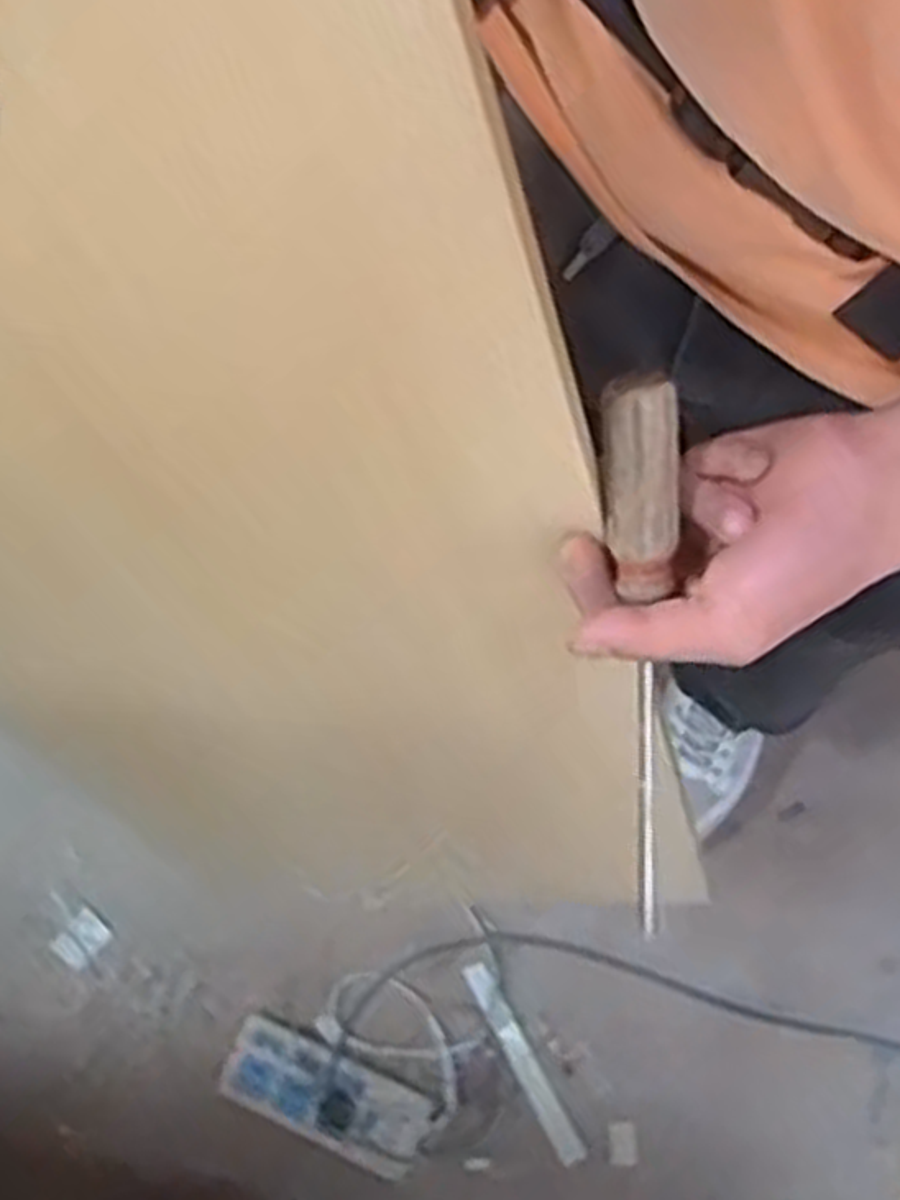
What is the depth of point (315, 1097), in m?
1.196
